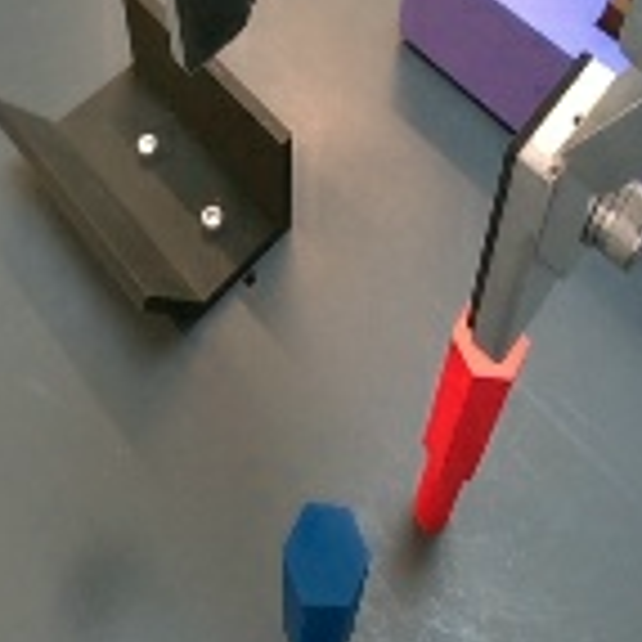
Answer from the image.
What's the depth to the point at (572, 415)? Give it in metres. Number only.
0.313

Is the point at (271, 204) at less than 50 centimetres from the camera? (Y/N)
Y.

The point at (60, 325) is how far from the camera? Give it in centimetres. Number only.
32.2

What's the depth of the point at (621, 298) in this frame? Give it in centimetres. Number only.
34.0

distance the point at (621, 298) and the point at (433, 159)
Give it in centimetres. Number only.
10.7

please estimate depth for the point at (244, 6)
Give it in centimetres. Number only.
17.6

